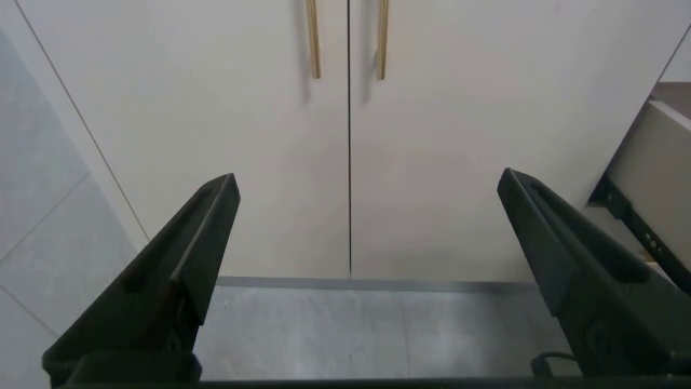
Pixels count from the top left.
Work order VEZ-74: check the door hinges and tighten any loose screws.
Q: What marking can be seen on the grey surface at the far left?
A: Thin straight lines, like tile joints
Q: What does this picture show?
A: A robot's open black gripper is in front of a pair of closed pale doors with gold-coloured handles, above a grey floor.
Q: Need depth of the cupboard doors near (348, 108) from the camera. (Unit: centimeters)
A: 48
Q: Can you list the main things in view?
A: Pale doors, handles, gripper jaws, grey floor, partly visible open drawer, black cable
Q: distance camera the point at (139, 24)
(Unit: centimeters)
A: 41
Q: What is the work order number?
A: VEZ-74
